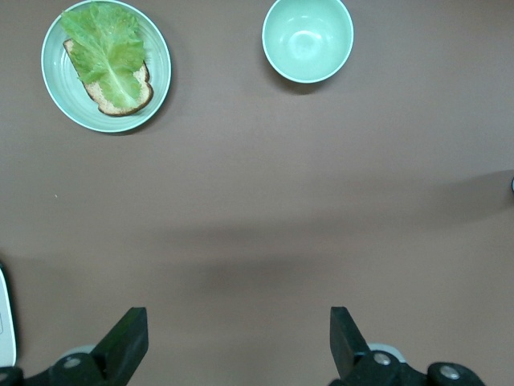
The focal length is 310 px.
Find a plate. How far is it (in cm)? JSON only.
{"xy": [67, 90], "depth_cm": 49.3}
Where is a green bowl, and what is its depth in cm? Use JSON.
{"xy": [307, 34], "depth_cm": 49.5}
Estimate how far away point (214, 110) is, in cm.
51.9
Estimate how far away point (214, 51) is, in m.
0.508
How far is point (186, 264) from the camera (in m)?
0.551
